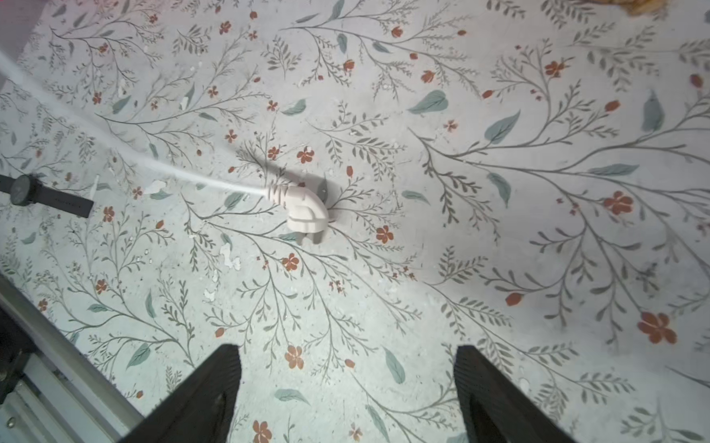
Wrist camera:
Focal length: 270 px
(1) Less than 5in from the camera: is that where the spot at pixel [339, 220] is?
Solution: No.
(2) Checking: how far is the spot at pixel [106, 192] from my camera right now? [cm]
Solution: About 31.7cm.
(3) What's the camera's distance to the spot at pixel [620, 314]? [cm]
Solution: About 18.3cm.
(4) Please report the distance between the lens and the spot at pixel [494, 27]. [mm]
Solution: About 230mm.
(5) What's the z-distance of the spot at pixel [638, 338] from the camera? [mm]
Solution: About 179mm.
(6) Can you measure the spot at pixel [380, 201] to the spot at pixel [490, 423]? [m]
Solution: About 0.166m.
